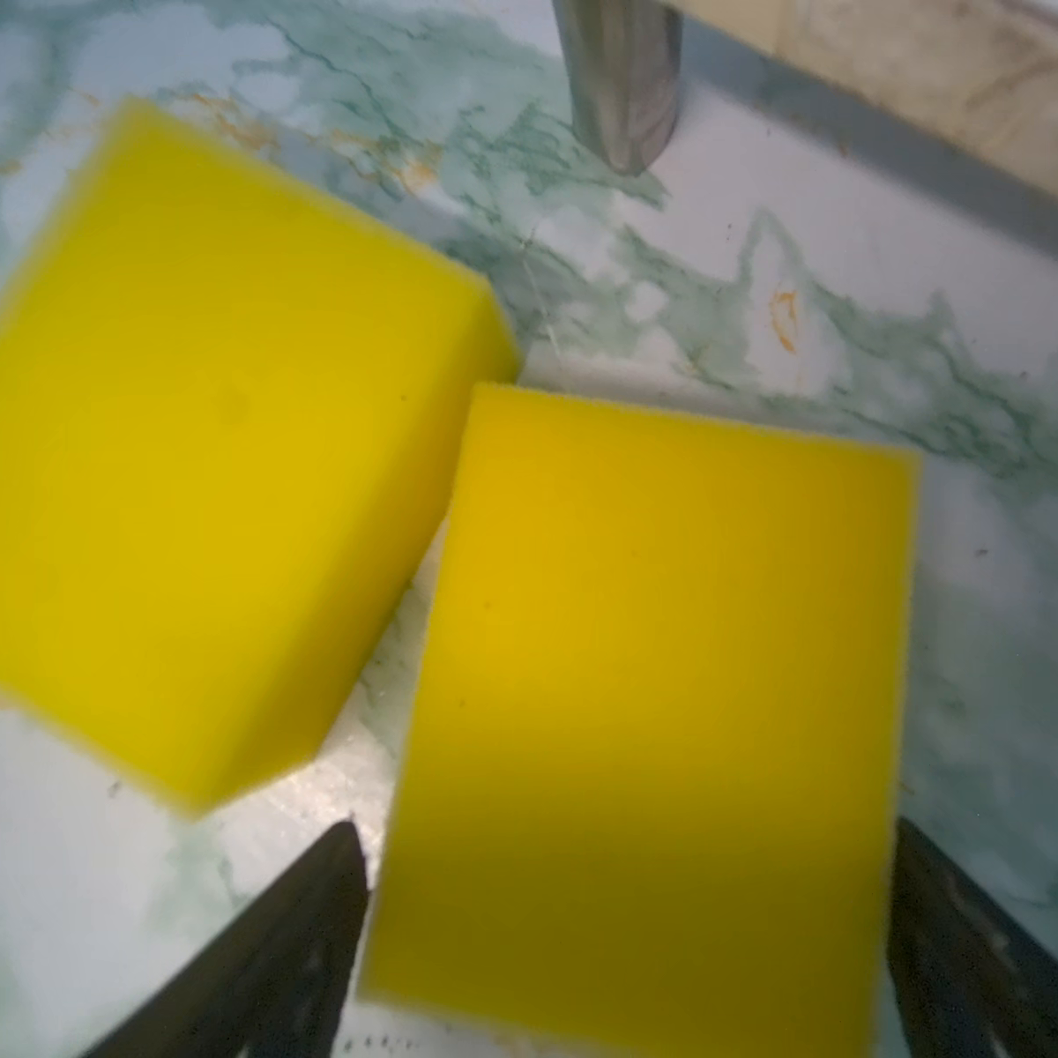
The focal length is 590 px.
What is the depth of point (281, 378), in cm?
9.1
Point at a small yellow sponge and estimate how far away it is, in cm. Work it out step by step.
Location: (632, 890)
Edge pixels: (417, 695), (896, 772)
Size in the image = √((896 − 417)² + (772 − 695)²) = 485 px
Real size ≈ 6.9 cm
Depth = focal length × real size ÷ size in the image = 590 × 6.9 ÷ 485 = 8.4 cm
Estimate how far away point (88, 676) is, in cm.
8.5
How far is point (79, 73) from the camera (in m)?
0.133
